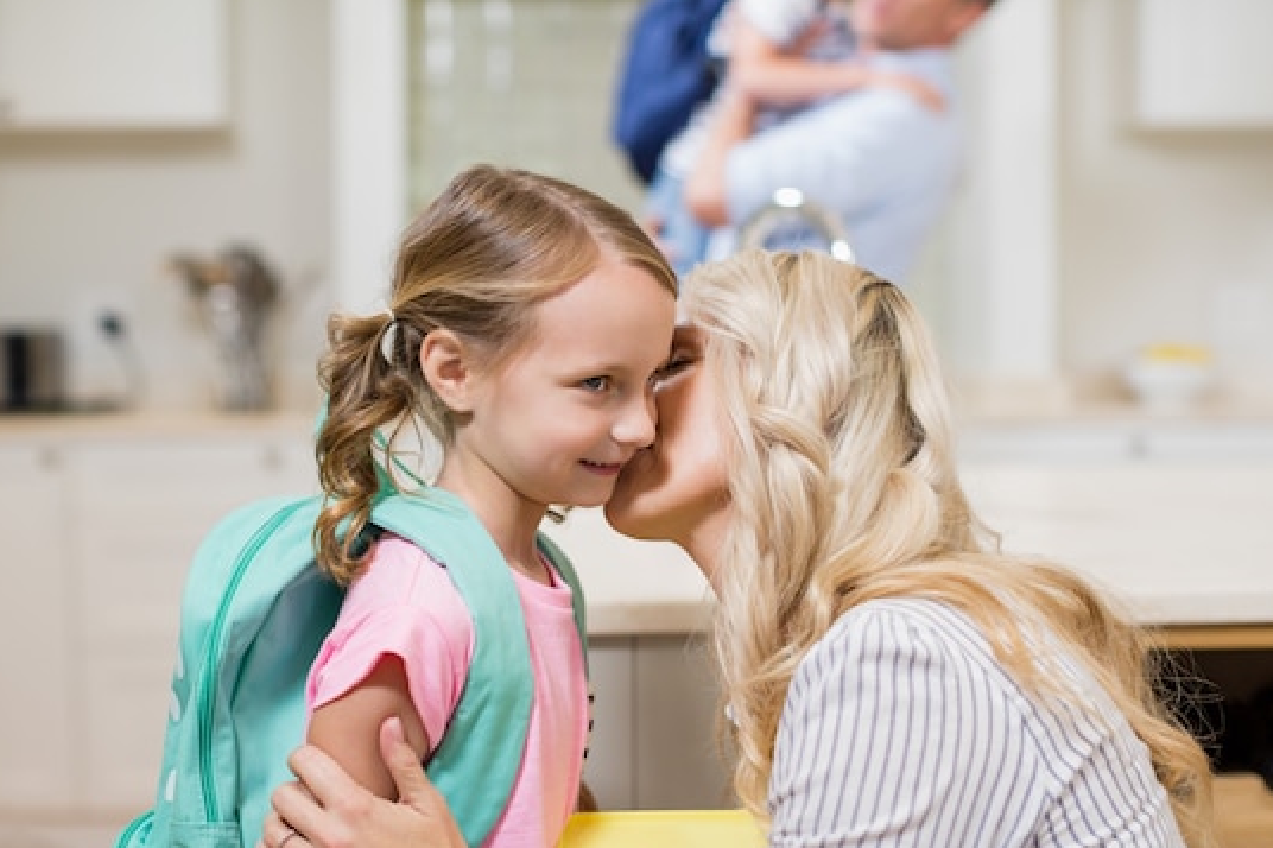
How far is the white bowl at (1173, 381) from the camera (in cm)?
427.7
